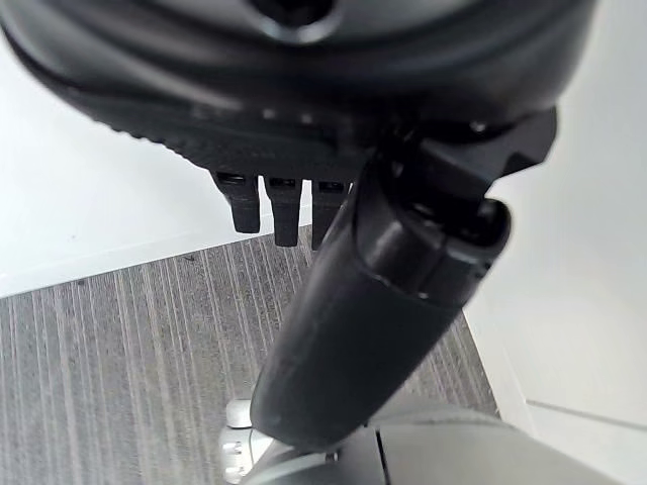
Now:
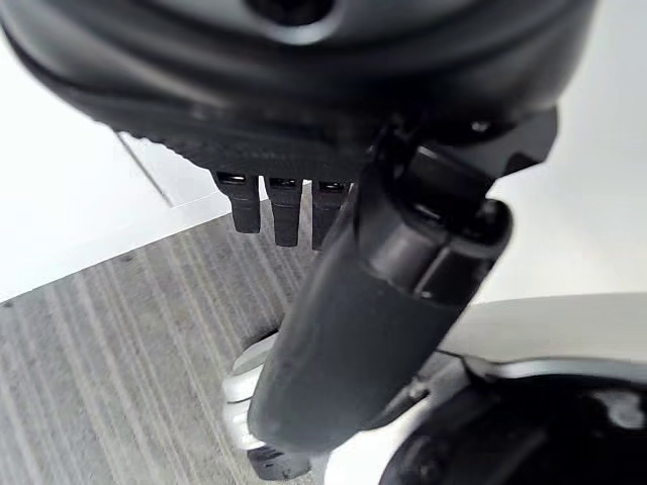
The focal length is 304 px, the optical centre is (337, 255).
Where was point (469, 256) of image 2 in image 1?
on the gripper
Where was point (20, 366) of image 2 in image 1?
[82, 340]
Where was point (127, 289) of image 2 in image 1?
[186, 286]
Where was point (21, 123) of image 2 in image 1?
[121, 143]
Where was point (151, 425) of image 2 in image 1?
[182, 422]
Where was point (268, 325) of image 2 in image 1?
hidden
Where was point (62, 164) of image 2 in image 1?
[151, 178]
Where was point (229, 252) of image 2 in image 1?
[283, 268]
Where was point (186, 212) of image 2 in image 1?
hidden
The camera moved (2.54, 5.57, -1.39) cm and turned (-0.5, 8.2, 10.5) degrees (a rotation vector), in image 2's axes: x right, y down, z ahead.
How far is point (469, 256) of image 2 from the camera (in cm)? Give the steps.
Same point in image 1: it moves with the camera, so can't triangulate
Depth ≈ 4.9 cm
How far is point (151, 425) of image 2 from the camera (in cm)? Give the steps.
Same point in image 1: (182, 422)
Lens distortion: small
With the camera's turn undone = (182, 422) rotated by (0.5, -8.2, -10.5) degrees = (161, 463)
Disparity in y = 463 - 425 = 38 px
Pixels from centre = 463 - 255 = 208 px
Depth = (focal length · move down - pixels from centre · move ahead) / disparity = (304 · 5.57 - 208 · (-1.39)) / 38 = (1693.28 - (-289.12)) / 38 = 1982.4 / 38 = 52.2 cm
